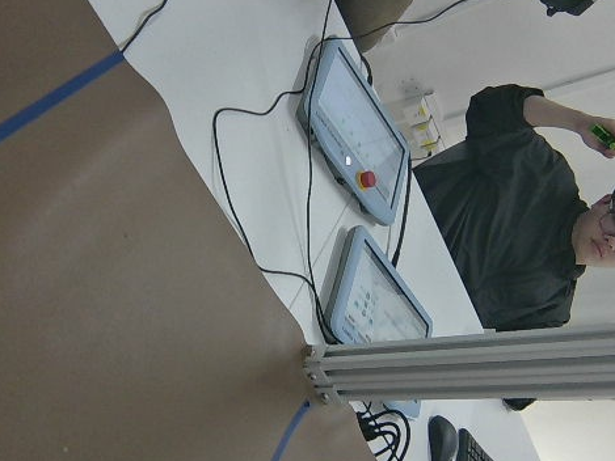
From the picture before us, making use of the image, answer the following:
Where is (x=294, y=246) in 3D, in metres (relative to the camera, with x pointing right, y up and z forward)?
(-0.019, -0.024, 0.884)

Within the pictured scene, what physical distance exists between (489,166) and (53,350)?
51.13 inches

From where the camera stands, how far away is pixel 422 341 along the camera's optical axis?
59.8cm

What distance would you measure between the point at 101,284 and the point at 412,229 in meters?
0.859

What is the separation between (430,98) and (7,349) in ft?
7.818

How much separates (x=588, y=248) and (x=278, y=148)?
97.1cm

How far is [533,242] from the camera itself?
155.2 centimetres

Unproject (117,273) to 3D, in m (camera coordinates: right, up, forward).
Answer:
(-0.151, -0.034, 0.479)

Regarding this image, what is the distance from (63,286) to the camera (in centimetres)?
43.7

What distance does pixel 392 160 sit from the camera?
1.163m

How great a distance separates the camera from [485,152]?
153.5 centimetres

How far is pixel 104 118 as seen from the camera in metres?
0.496

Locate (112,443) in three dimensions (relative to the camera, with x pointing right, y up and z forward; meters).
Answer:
(-0.145, -0.159, 0.447)

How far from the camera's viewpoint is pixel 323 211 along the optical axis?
38.11 inches

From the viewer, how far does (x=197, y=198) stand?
0.572m

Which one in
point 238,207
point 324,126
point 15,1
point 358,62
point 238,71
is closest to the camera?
point 15,1

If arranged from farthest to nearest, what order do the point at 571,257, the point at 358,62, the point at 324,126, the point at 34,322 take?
the point at 571,257 > the point at 358,62 > the point at 324,126 > the point at 34,322

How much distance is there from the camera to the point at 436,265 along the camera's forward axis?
131.5 cm

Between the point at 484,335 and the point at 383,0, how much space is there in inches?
35.24

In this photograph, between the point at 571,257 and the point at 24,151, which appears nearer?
the point at 24,151

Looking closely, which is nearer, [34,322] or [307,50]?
[34,322]

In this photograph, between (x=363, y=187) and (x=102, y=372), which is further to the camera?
(x=363, y=187)

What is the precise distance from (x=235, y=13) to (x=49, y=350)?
0.604 metres
